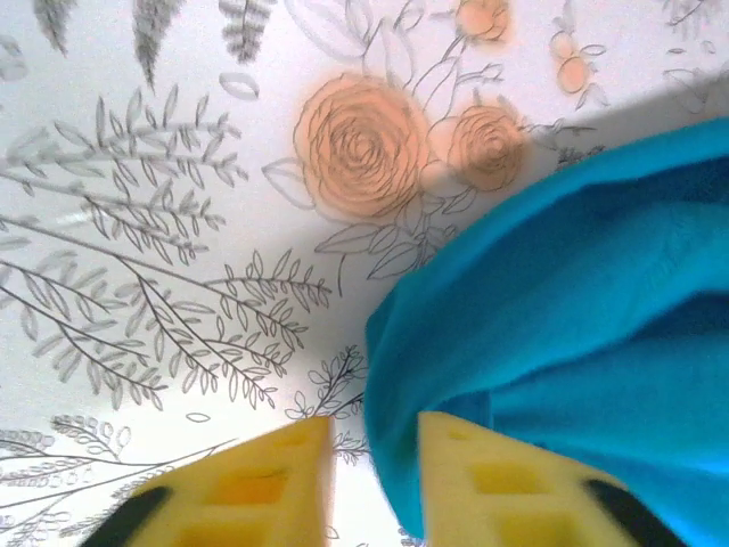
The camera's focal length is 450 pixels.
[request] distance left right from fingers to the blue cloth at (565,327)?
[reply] Right by 5.0 cm
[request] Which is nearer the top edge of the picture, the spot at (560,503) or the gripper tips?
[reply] The gripper tips
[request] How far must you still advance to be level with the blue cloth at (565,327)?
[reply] 2.9 cm
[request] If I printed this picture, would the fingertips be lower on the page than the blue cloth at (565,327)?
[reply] Yes
